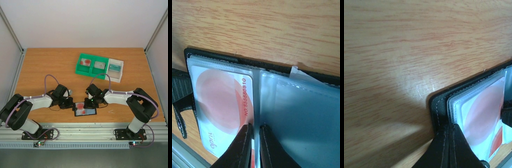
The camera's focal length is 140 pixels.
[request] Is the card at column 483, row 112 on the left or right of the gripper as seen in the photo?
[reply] right
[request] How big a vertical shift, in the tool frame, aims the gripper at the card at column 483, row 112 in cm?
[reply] up: 0.3 cm
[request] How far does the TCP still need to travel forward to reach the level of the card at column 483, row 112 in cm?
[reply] 1.8 cm
